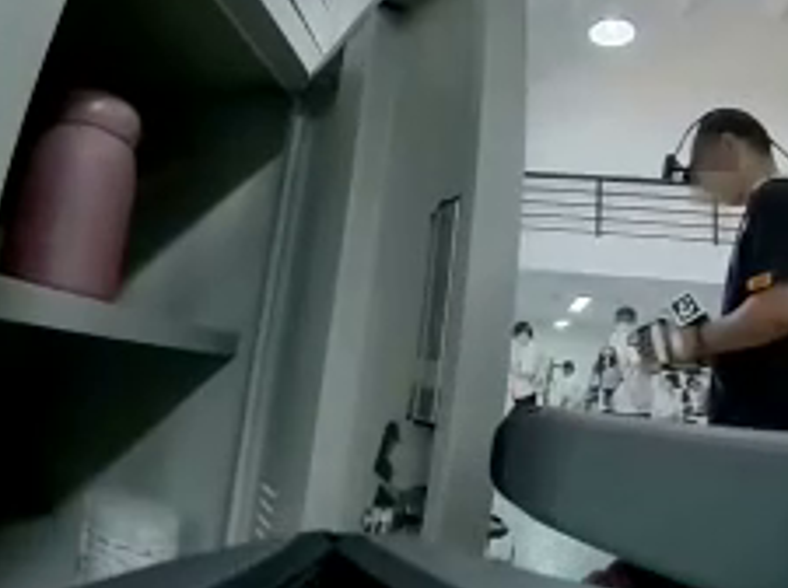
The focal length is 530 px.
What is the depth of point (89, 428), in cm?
46.9
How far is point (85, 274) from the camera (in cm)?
30.5
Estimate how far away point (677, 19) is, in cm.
488.6
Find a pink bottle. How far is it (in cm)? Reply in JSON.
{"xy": [78, 187], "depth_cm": 30.6}
